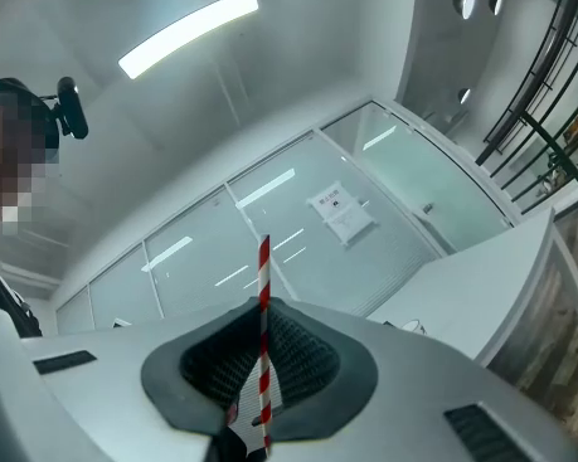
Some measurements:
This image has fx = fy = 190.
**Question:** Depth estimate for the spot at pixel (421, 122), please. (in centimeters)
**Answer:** The depth is 168.7 cm.

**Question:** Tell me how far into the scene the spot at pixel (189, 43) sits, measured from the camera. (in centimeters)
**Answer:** Roughly 122.9 cm from the viewpoint.

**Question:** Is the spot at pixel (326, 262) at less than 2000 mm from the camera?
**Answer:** Yes

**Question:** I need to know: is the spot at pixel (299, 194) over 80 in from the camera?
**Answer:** No

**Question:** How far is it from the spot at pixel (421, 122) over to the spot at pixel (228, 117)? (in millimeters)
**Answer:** 2264 mm or so.

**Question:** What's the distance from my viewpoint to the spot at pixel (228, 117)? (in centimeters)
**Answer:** Close to 204.0 cm.

